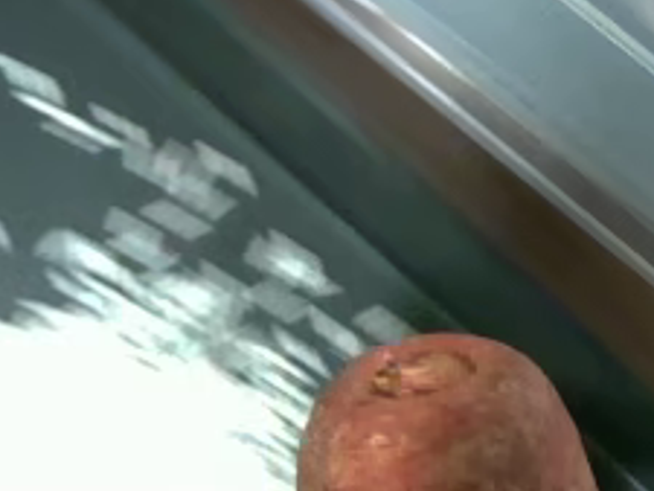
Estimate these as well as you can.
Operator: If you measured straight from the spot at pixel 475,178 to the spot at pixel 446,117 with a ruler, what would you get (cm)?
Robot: 1.4
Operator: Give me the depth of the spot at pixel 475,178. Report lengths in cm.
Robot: 19.7
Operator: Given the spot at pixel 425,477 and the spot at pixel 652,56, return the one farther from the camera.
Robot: spot at pixel 652,56
